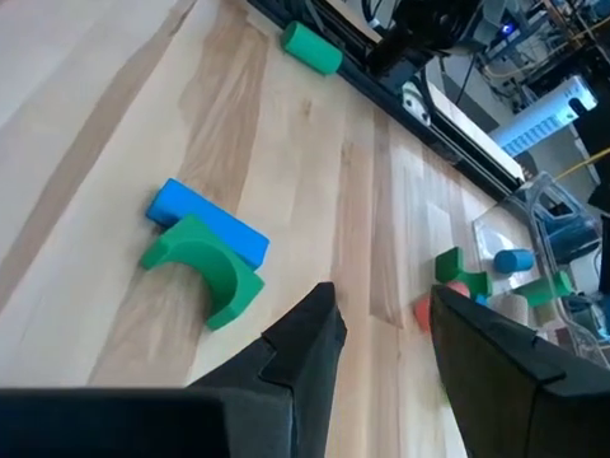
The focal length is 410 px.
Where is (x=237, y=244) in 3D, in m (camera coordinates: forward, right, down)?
(0.267, -0.042, 0.010)

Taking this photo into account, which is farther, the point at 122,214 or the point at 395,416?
the point at 395,416

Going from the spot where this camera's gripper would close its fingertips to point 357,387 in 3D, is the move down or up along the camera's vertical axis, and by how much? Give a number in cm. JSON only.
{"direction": "down", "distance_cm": 9.5}

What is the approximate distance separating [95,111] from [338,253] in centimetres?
19.9

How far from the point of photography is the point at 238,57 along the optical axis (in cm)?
38.4

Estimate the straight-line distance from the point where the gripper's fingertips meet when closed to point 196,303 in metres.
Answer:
0.169

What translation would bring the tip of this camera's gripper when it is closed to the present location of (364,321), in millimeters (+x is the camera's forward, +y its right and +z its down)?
(220, 25, 55)

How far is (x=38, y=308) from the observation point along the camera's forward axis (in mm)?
204

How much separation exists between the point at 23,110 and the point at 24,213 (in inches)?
2.53

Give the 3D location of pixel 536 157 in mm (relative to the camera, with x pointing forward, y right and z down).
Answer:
(3883, 2326, -721)

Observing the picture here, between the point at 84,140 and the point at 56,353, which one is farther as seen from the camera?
the point at 84,140

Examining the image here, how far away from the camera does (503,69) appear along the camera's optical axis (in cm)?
454.5

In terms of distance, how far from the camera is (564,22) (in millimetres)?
4171

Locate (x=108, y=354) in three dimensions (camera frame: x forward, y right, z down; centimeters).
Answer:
(21.2, -9.5, 6.2)

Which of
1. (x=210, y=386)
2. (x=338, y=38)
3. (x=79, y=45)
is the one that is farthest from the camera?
(x=338, y=38)

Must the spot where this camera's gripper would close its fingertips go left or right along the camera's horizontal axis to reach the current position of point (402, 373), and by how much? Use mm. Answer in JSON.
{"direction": "right", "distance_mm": 56}

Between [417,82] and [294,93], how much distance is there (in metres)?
0.221

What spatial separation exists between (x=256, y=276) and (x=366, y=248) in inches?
5.95

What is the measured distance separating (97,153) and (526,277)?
0.514 m

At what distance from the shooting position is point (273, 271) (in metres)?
0.297

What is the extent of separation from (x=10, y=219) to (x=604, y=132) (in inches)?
214.61

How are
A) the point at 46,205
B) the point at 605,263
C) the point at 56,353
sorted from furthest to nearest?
the point at 605,263 → the point at 46,205 → the point at 56,353

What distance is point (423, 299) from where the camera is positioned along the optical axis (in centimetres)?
36.8

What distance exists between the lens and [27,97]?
24.8 cm

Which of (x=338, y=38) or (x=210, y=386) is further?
(x=338, y=38)

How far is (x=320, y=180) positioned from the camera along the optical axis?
1.235 feet

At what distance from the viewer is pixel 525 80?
443.2 centimetres
